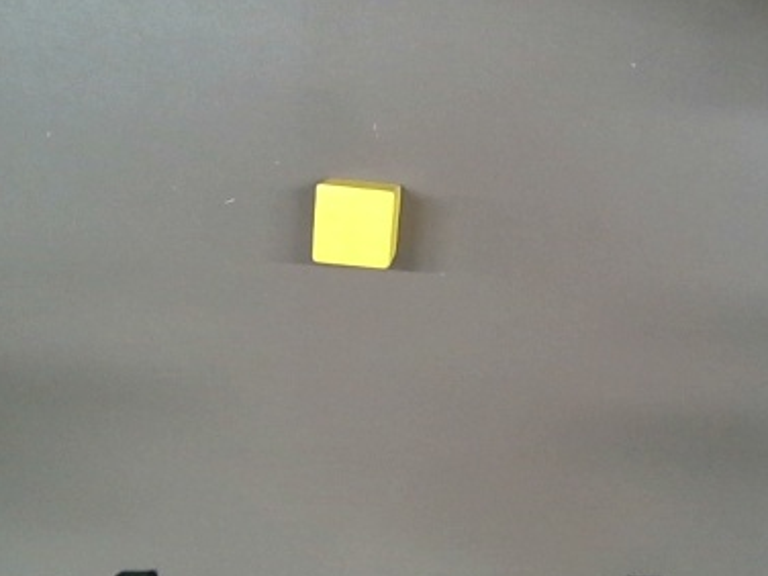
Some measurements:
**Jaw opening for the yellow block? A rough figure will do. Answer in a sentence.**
My estimate is 5 cm.

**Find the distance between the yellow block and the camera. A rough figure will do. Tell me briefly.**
About 49 cm from the camera.

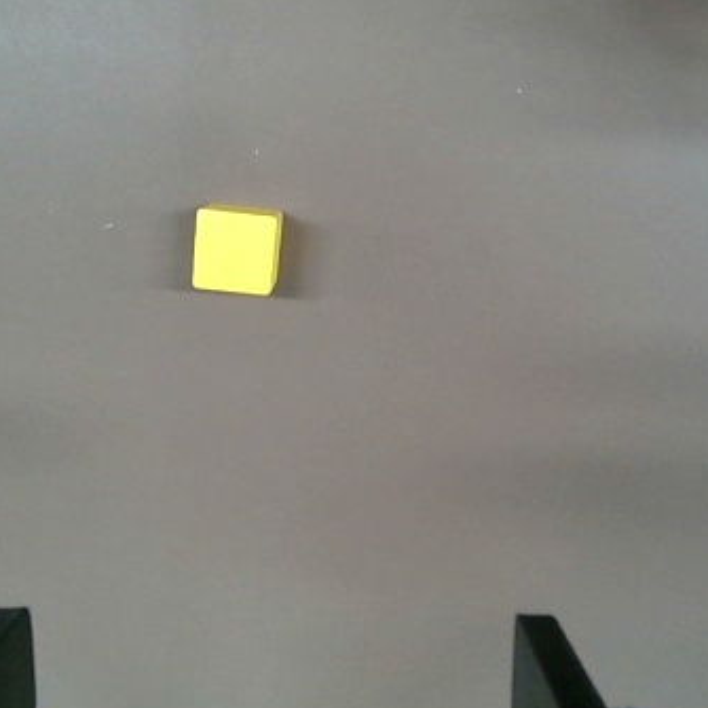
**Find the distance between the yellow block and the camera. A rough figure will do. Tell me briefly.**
About 50 cm from the camera.

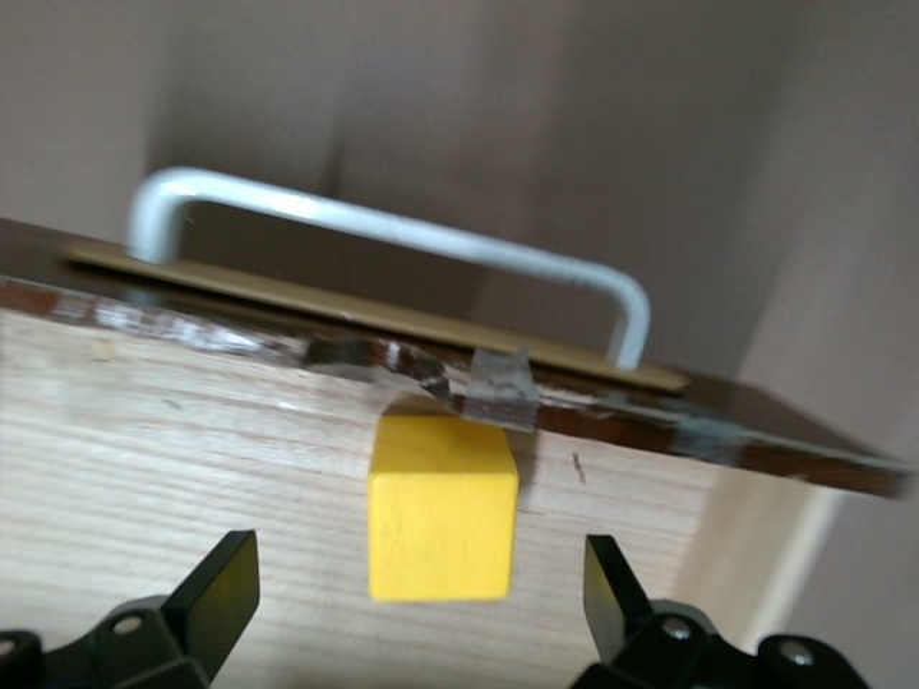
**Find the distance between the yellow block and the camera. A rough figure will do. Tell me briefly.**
About 18 cm from the camera.

